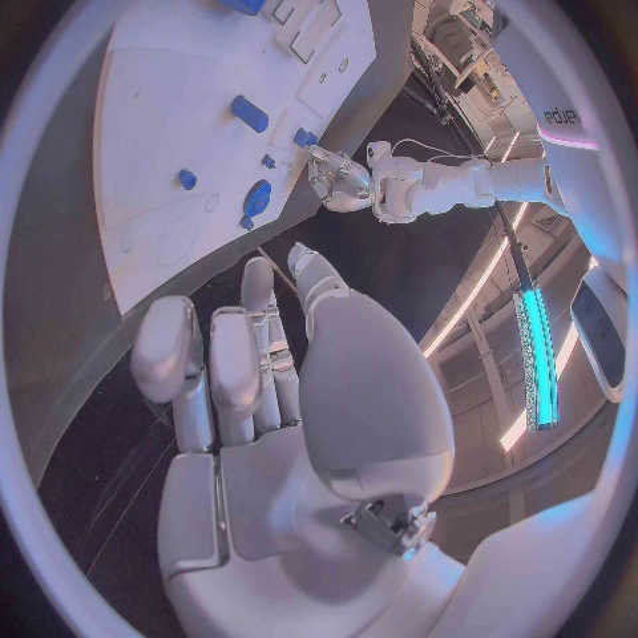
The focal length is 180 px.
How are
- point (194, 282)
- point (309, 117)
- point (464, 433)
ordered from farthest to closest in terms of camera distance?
point (464, 433)
point (194, 282)
point (309, 117)

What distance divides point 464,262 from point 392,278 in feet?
1.90

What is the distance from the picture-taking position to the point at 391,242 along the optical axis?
1.03 m

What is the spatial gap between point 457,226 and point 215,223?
1.37 m

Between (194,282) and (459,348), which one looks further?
(459,348)

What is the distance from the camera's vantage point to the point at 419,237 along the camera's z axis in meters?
0.99

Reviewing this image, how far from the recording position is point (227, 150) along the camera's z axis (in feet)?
0.48

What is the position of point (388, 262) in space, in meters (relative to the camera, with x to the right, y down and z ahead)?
(0.484, -0.292, 1.076)

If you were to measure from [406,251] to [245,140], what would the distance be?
3.687 ft

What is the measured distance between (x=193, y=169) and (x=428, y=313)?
4.516 ft

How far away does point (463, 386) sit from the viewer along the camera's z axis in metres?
2.06

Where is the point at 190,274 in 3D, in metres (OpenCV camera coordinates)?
(-0.206, -0.060, 0.256)

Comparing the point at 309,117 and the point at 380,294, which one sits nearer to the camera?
the point at 309,117

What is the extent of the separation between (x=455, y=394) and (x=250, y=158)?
3.14m

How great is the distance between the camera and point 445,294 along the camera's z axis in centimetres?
107.4

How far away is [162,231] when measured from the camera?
0.15 meters

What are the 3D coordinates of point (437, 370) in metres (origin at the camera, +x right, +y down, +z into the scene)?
(1.964, 0.648, 2.391)

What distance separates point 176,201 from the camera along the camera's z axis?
140 mm

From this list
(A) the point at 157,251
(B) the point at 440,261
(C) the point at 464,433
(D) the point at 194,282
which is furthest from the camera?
(C) the point at 464,433

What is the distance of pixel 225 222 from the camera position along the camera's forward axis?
25.5cm

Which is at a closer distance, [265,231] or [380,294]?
[265,231]

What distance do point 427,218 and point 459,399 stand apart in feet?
7.67

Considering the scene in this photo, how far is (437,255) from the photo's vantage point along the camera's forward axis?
1008mm
